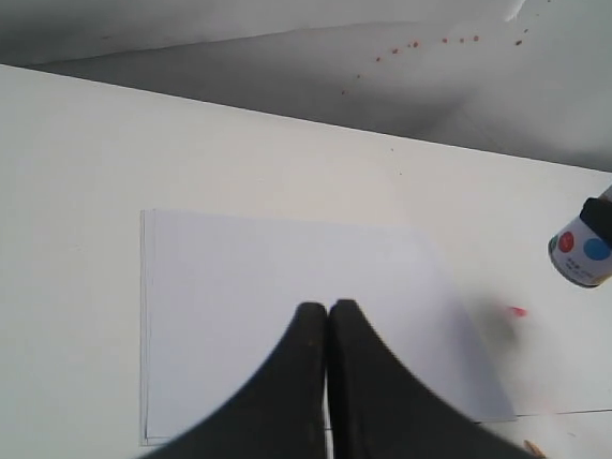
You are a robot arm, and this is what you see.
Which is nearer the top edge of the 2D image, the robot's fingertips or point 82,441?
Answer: the robot's fingertips
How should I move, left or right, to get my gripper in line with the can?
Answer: right
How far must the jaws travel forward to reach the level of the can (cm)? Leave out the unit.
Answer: 31.5
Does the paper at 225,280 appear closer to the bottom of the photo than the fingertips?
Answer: no
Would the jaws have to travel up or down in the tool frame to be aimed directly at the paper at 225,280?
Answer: down
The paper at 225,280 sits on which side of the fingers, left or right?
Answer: left
